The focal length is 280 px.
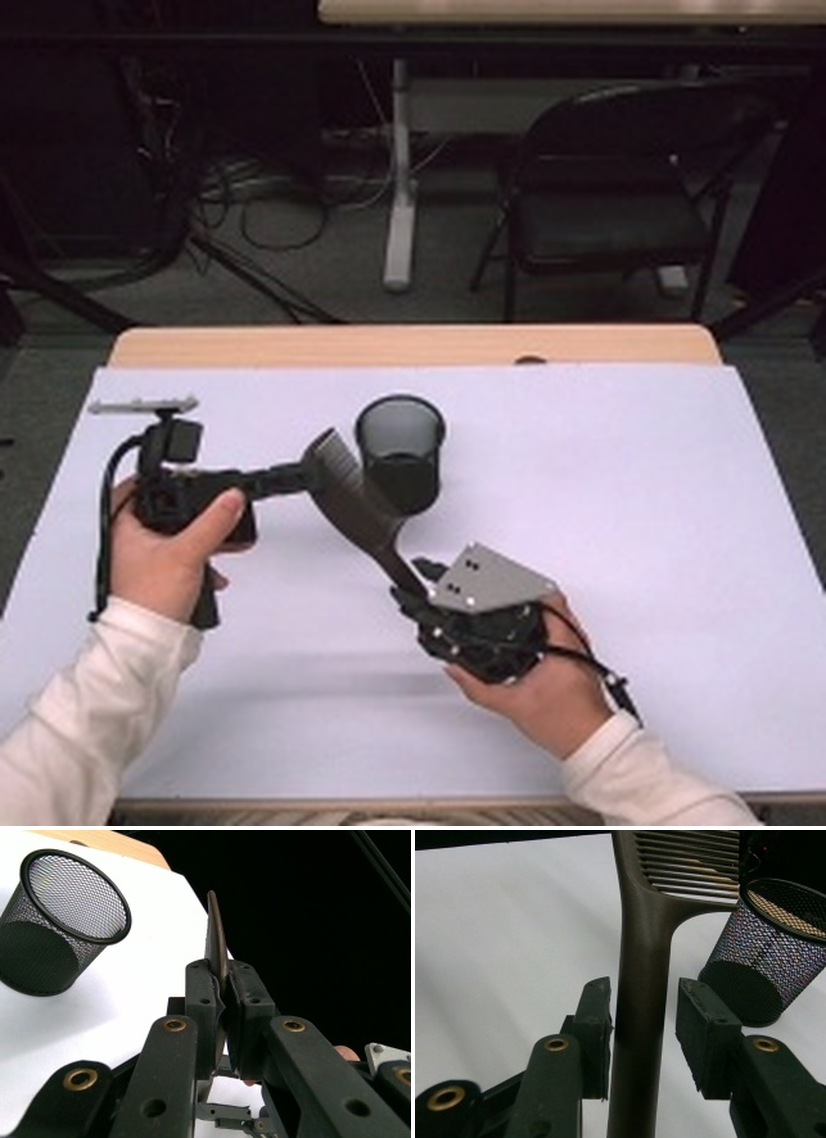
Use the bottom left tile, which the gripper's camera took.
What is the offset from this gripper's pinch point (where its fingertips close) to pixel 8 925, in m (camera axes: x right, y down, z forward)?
(-0.160, -0.047, 0.099)

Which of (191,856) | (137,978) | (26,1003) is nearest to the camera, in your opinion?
(26,1003)

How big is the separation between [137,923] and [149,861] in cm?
24.8

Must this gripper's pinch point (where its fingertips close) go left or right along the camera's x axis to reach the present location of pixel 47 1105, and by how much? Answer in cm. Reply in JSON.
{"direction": "left", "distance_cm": 3.6}

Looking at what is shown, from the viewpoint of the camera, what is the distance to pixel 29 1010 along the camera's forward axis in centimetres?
24.2

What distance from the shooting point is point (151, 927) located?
1.446 ft

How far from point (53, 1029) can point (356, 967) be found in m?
1.07

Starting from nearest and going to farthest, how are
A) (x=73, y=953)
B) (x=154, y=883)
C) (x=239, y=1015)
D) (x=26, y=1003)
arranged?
(x=239, y=1015)
(x=73, y=953)
(x=26, y=1003)
(x=154, y=883)

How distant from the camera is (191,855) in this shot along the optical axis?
135.0 centimetres

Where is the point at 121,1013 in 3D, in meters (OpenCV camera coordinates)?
(-0.096, 0.033, 0.317)

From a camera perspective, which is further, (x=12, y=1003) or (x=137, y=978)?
(x=137, y=978)

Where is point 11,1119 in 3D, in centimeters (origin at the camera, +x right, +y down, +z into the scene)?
(-14.1, 9.8, 19.6)

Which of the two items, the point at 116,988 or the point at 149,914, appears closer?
the point at 116,988

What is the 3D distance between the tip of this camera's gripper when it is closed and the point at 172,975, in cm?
31.7

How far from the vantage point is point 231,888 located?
1.27 m

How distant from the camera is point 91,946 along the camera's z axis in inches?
8.40

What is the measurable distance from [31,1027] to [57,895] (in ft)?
0.40

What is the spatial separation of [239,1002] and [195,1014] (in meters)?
0.01

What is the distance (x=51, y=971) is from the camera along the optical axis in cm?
23.2

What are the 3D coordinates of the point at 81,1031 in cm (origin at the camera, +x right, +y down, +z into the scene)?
(-12.2, 4.6, 27.0)

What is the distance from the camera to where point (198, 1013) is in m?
0.08

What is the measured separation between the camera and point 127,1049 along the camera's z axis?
0.985 ft

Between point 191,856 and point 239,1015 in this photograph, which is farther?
point 191,856

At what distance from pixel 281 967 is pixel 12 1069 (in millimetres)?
1112

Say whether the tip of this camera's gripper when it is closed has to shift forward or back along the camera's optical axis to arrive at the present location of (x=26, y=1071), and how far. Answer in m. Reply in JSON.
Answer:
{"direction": "forward", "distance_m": 0.106}

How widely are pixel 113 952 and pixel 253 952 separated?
974 millimetres

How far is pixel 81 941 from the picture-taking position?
0.20m
